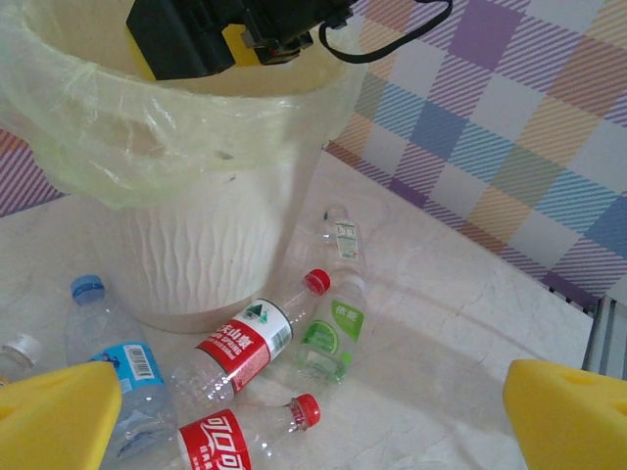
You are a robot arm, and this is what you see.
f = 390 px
<question>Let me know the depth of the cola bottle at (236, 431).</question>
<answer>32.2cm.</answer>
<question>If I'm looking through this camera, how far away is pixel (429, 146)?</question>
<answer>75.7cm.</answer>
<question>Check: pixel (99, 23) nearer than 20cm to camera? Write 1 for yes and 0 for no.</question>
<answer>0</answer>
<question>Depth reading at pixel (386, 177)?</question>
<answer>84.8cm.</answer>
<question>What's the distance to pixel (501, 179) from the camera position?</question>
<answer>69.9cm.</answer>
<question>Which is farther away in this picture, pixel (592, 287) or pixel (294, 164)?</question>
<answer>Pixel (592, 287).</answer>
<question>Is it more than 70cm from the camera to pixel (321, 345)? Write 1 for yes and 0 for no.</question>
<answer>0</answer>
